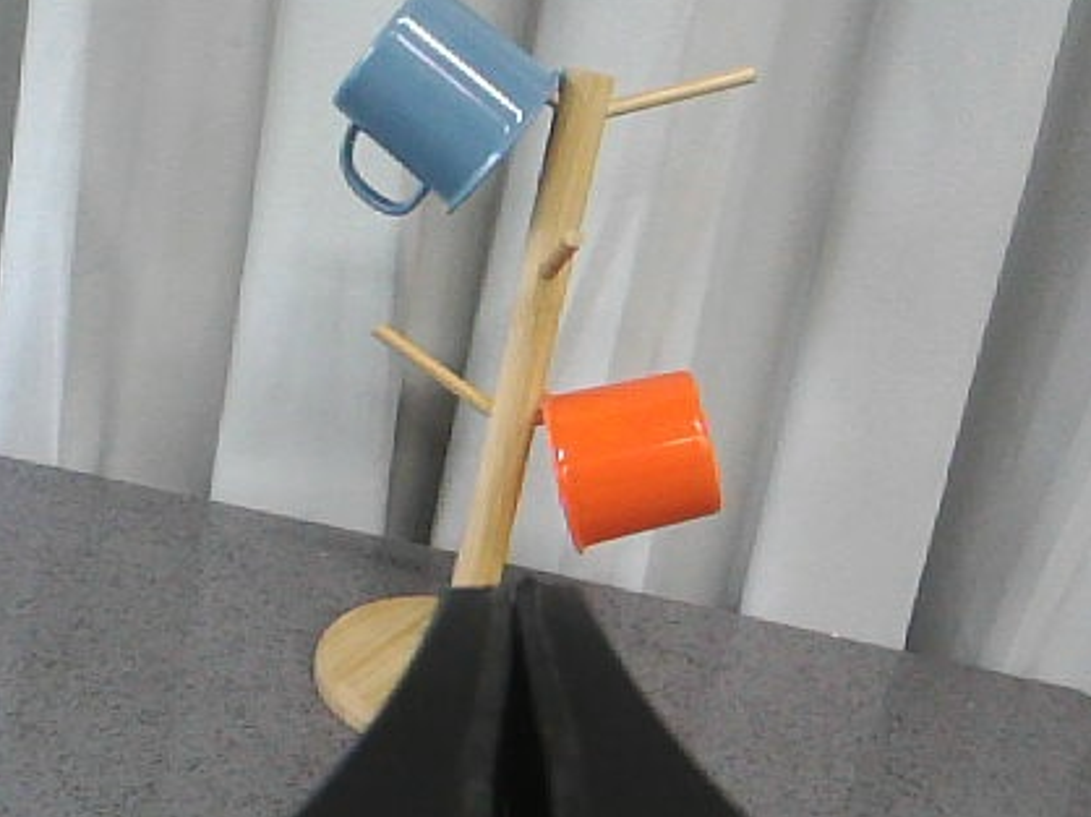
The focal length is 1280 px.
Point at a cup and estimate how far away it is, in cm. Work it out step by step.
Location: (445, 92)
Opposite edges: (359, 60), (496, 163)
Size in pixels = √((496 - 359)² + (163 - 60)²) = 171 px
Physical size ≈ 6.7 cm
Depth = focal length · physical size / size in pixels = 1280 · 6.7 / 171 = 50.2 cm
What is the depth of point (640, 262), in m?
0.682
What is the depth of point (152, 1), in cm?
68.4
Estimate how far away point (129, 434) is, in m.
0.759
